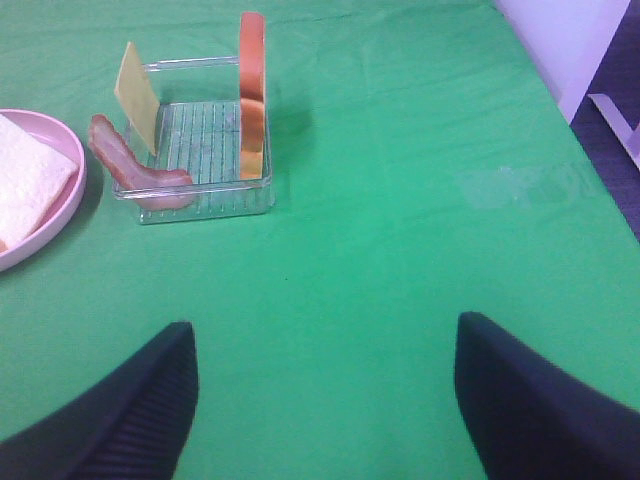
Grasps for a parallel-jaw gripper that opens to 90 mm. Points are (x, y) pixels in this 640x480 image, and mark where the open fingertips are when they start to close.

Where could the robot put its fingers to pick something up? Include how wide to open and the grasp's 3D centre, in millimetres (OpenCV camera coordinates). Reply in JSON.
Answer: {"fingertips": [[194, 222], [198, 164]], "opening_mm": 72, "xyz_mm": [-114, -28, 461]}

